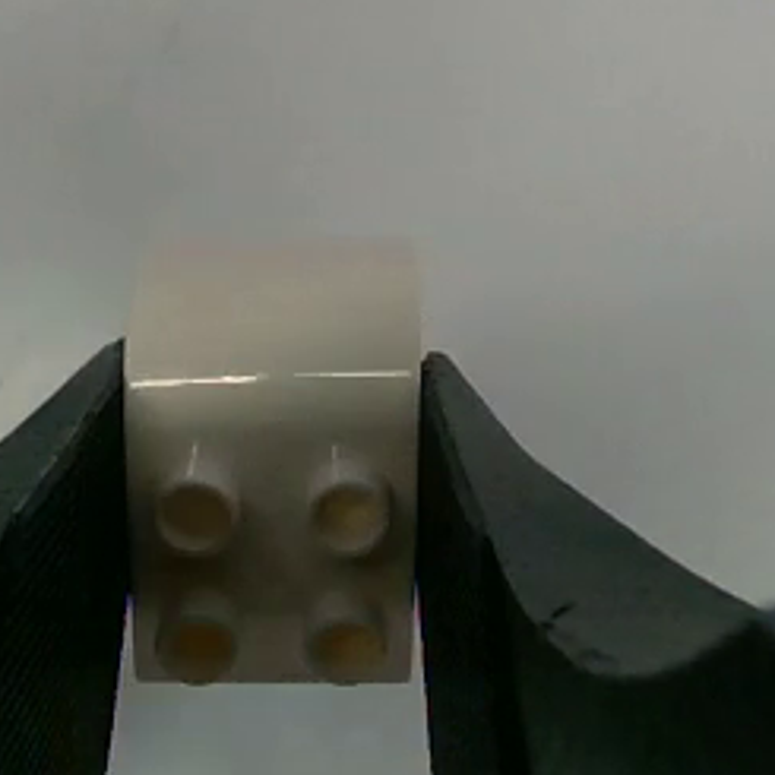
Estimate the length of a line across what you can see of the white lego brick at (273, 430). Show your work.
Actual span ~ 4.8 cm
Endpoints: (273, 251), (273, 681)
Apparent span = 681 - 251 = 430 px
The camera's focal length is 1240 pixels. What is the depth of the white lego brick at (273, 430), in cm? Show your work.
Depth = focal length * actual span / apparent span = 1240 * 4.8 / 430 = 13.8 cm
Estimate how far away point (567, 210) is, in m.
0.404
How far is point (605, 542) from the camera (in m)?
0.090
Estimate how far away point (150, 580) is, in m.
0.134
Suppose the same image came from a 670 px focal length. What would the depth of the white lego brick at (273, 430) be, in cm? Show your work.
Depth = focal length * actual span / apparent span = 670 * 4.8 / 430 = 7.5 cm
